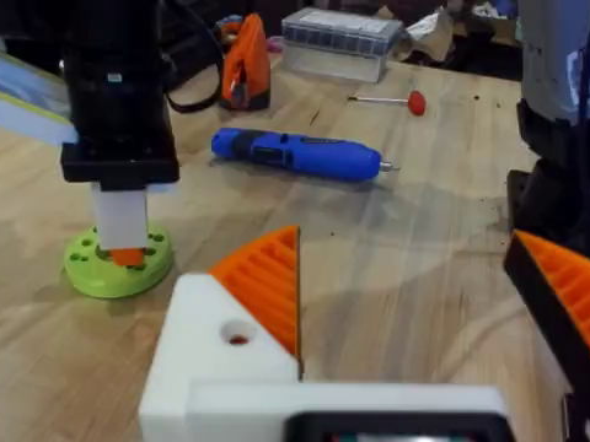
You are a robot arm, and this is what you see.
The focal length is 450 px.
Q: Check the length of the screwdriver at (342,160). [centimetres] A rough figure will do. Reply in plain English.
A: I'd guess 24 cm.
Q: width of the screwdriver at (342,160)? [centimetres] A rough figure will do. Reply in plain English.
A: My estimate is 4 cm.
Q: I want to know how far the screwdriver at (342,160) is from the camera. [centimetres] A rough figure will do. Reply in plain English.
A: Its depth is about 51 cm.
